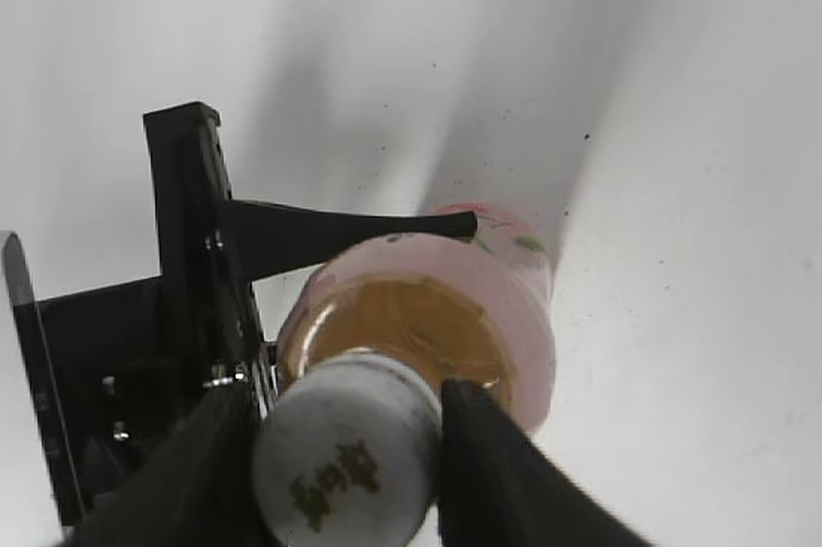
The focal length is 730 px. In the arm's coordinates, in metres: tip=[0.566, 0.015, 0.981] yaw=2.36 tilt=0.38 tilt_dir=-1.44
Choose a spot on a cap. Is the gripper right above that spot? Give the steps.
Cap: pixel (342, 468)
Spot straight below the gripper: (350, 437)
Gap right in the image ≈ 0.004 m
Gap up in the image ≈ 0.002 m
Image right, in the arm's axes = (cos(yaw), sin(yaw)) = (cos(2.36), sin(2.36)) = (-0.710, 0.704)
Image up, in the arm's axes = (-sin(yaw), cos(yaw)) = (-0.704, -0.710)
Move = gap right · image right + gap up · image up = 0.004 · (-0.710, 0.704) + 0.002 · (-0.704, -0.710) = (-0.004, 0.001) m
Goal = tip + move = (0.566, 0.015) + (-0.004, 0.001) = (0.562, 0.016) m
Distance to move = √((-0.004)² + 0.001²) = 0.004 m
Lined up (within 0.02 m)? 0.004 < 0.02, so yes
